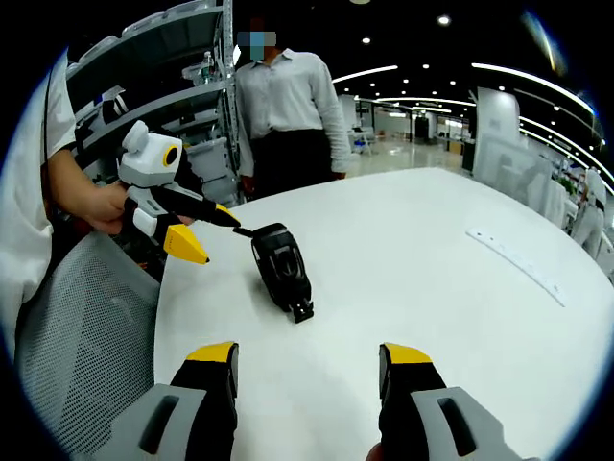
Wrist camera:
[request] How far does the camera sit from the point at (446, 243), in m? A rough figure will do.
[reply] 0.31
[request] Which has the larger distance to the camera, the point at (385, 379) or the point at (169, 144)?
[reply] point at (169, 144)
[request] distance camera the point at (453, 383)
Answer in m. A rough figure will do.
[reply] 0.12
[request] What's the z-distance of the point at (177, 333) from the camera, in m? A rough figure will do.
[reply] 0.21
